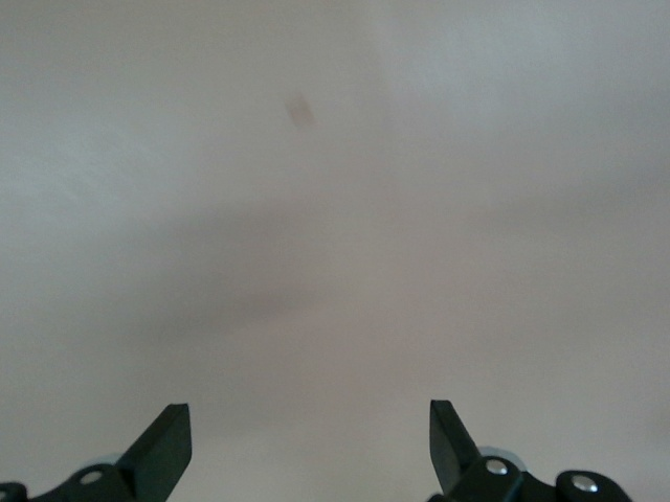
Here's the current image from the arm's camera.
Can you tell how far pixel (231, 174) is from the camera, in mm? A rough figure will do. Return JSON. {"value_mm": 480}
Pixel (324, 220) — depth, in mm? A rough figure will do. Return JSON. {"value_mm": 495}
Along the viewing direction, how far away is pixel (314, 474), in mm? A rough figure will do. Return JSON. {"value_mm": 603}
Find the real distance, not the image one, between pixel (103, 281) and pixel (263, 273). Measure in mm. A rough figure will do. Return JSON. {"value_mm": 208}
Report the depth value at pixel (263, 273). Measure in mm. A rough figure will do. Return JSON. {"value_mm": 515}
Now find how far pixel (514, 178) is from pixel (231, 174). Measure in mm. A rough figure will do. Return JSON. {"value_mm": 335}
What depth would a depth sensor at the camera report for pixel (426, 311), in mm? A rough figure will do. Return JSON. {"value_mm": 528}
